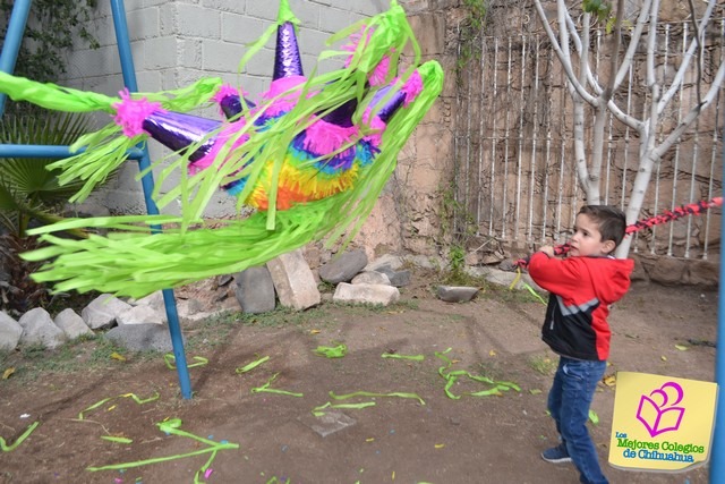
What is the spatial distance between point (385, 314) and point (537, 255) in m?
2.34

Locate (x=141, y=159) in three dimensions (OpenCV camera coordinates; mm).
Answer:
(-889, -332, 2379)

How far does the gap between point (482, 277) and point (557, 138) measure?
1319 millimetres

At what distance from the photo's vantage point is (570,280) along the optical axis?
1.93 m

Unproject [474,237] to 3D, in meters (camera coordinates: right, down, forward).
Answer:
(1.02, -0.04, 5.45)

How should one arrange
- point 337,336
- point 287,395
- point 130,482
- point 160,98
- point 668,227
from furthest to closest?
point 668,227 → point 337,336 → point 287,395 → point 130,482 → point 160,98

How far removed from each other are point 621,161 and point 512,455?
3.07 metres

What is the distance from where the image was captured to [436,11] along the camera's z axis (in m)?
5.46

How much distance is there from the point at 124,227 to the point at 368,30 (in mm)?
769

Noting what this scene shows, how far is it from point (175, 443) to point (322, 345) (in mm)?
1332

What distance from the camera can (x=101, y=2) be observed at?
4.52 meters

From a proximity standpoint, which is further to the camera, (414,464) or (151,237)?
(414,464)

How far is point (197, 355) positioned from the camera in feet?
11.2

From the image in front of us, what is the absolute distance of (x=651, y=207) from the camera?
4.54 metres

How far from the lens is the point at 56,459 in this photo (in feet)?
7.48

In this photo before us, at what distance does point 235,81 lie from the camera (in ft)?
14.3

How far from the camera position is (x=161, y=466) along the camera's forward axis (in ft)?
7.25

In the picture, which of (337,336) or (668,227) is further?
(668,227)

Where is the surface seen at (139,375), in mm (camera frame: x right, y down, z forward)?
(-1168, 702, 3111)

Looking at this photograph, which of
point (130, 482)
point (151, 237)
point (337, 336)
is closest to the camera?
point (151, 237)

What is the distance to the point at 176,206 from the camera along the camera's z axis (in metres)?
4.02

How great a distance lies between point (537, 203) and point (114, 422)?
374 centimetres

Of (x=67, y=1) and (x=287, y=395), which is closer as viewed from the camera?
(x=287, y=395)
